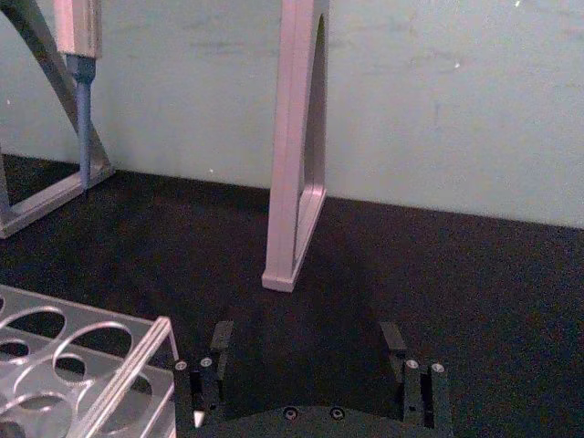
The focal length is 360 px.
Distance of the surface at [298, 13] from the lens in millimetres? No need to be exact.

Judging by eye, the surface at [298, 13] is 226 millimeters from the camera.

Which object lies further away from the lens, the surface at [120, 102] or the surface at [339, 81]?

For the surface at [120, 102] versus the surface at [339, 81], the deeper object is the surface at [120, 102].

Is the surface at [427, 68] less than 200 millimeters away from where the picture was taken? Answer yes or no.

No.

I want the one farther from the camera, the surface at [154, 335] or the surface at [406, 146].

In terms of distance to the camera, between the surface at [154, 335] and the surface at [406, 146] the larger belongs to the surface at [406, 146].

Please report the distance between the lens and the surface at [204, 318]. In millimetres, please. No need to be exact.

The range from the camera to the surface at [204, 318] is 265 millimeters.

